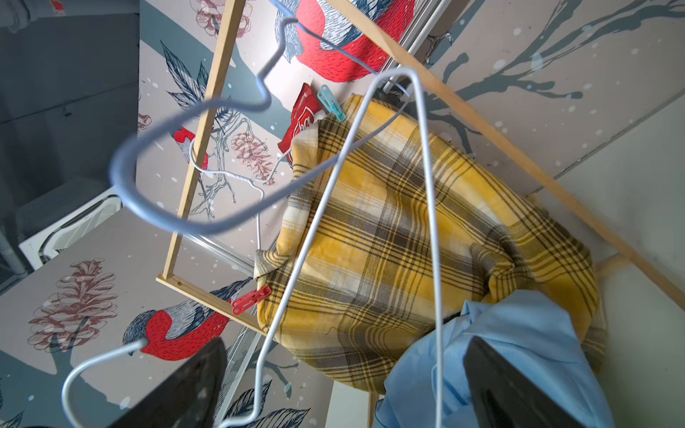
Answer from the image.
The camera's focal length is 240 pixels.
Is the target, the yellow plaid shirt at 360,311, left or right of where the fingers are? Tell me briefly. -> Looks like right.
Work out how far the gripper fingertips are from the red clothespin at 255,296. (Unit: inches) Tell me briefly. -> My estimate: 11.5 inches.
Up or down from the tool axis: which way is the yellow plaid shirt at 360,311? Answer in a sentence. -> Move down.
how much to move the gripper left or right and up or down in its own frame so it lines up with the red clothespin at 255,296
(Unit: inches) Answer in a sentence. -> Move 5.2 inches left and 6.7 inches down.
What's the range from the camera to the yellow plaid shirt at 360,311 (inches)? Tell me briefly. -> 15.8 inches or so.
